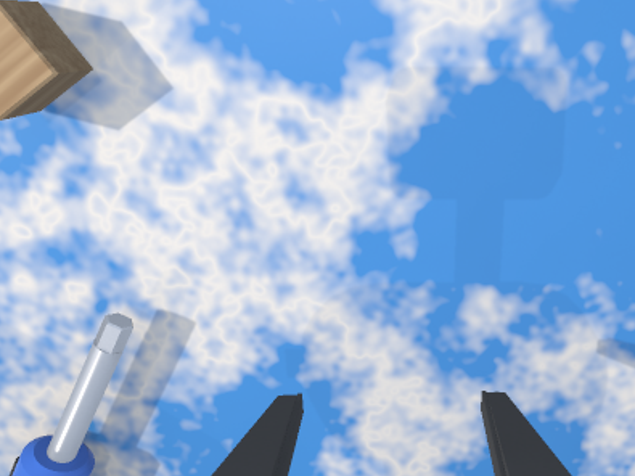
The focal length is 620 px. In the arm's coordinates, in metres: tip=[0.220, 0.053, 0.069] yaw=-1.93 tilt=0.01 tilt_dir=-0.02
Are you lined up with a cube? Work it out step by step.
Cube: at (15, 58)
Where the gripper would land: (395, 271)
Gap right in the image ≈ -0.096 m
Gap up in the image ≈ 0.069 m
Image right, in the arm's axes = (cos(yaw), sin(yaw)) = (cos(-1.93), sin(-1.93)) = (-0.352, -0.936)
Image up, in the arm's axes = (-sin(yaw), cos(yaw)) = (0.936, -0.352)
Move = gap right × image right + gap up × image up = -0.096 × (-0.352, -0.936) + 0.069 × (0.936, -0.352) = (0.098, 0.066) m
Goal = tip + move = (0.220, 0.053) + (0.098, 0.066) = (0.318, 0.119) m
Distance to move = √(0.098² + 0.066²) = 0.118 m
Lined up (within 0.02 m)? 0.118 ≥ 0.02, so no
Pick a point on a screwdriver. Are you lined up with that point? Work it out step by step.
Screwdriver: at (57, 463)
Where the gripper would land: (395, 271)
Gap right in the image ≈ -0.115 m
Gap up in the image ≈ -0.061 m
Image right, in the arm's axes = (cos(yaw), sin(yaw)) = (cos(-1.93), sin(-1.93)) = (-0.352, -0.936)
Image up, in the arm's axes = (-sin(yaw), cos(yaw)) = (0.936, -0.352)
Move = gap right × image right + gap up × image up = -0.115 × (-0.352, -0.936) + (-0.061) × (0.936, -0.352) = (-0.017, 0.129) m
Goal = tip + move = (0.220, 0.053) + (-0.017, 0.129) = (0.203, 0.182) m
Distance to move = √((-0.017)² + 0.129²) = 0.130 m
Lined up (within 0.02 m)? 0.130 ≥ 0.02, so no
